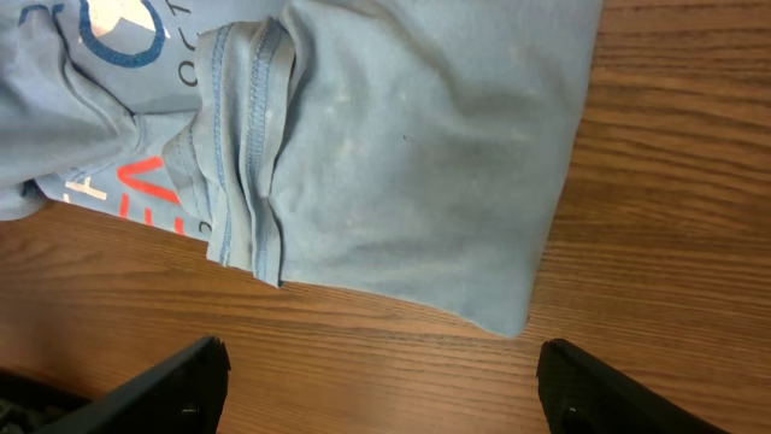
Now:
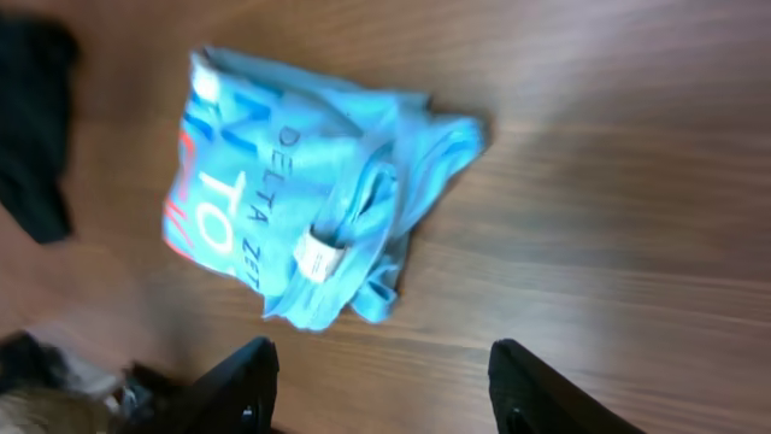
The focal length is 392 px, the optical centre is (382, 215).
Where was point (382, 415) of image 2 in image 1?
[328, 409]
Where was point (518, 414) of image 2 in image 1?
on the gripper
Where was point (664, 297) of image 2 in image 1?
[663, 275]
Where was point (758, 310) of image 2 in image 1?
[753, 286]
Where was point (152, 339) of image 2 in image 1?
[11, 337]
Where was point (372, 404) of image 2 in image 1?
[317, 398]
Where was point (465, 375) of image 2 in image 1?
[431, 363]
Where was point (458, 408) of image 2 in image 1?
[419, 397]
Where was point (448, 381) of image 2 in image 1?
[410, 370]
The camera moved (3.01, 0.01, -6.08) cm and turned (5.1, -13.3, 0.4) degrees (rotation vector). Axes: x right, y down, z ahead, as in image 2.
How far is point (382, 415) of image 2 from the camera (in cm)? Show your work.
Same point in image 1: (328, 409)
Lens distortion: small
Corrected for the turn = (328, 409) rotated by (-5.1, 13.3, -0.4) degrees = (421, 454)
Shift in x = 421 − 382 = 39 px
Pixels from centre = 421 − 382 = 39 px
Depth = (focal length × move right − pixels from centre × move ahead) ÷ shift = (392 × 3.01 − 39 × (-6.08)) ÷ 39 = (1179.92 − (-237.12)) ÷ 39 = 1417.04 ÷ 39 = 36.3 cm
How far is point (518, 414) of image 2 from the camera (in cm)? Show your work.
Same point in image 1: it moves with the camera, so can't triangulate
Estimated depth ≈ 7.8 cm
